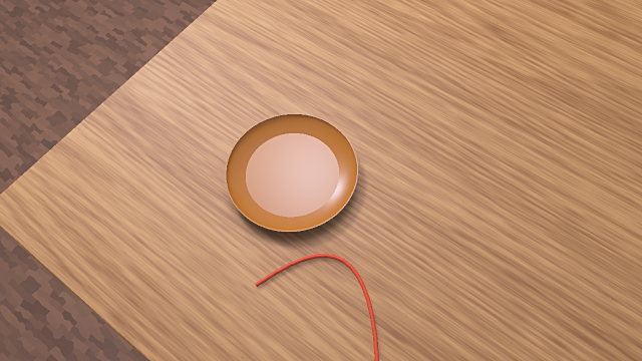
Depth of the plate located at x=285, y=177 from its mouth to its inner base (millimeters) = 10
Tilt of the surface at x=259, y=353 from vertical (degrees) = 90
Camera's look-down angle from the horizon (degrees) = 64
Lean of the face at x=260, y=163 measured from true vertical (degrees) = 90
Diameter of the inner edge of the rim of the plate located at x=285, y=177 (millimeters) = 140
